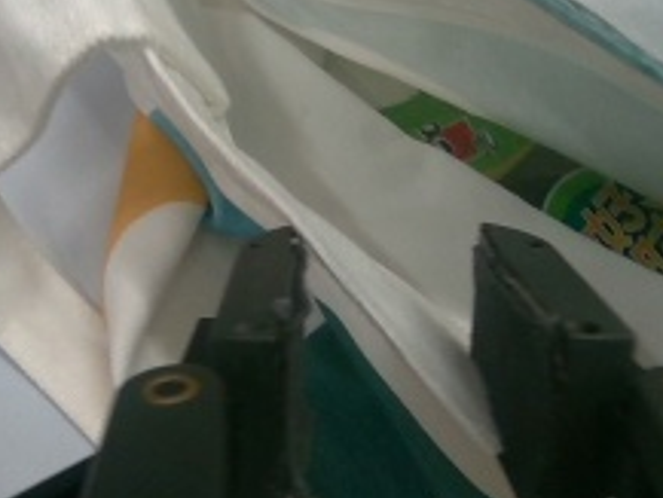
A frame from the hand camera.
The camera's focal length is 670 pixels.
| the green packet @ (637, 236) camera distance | 18 cm |
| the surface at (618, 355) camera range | 7 cm |
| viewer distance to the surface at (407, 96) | 19 cm |
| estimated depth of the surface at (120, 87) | 21 cm |
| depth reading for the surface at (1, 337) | 18 cm |
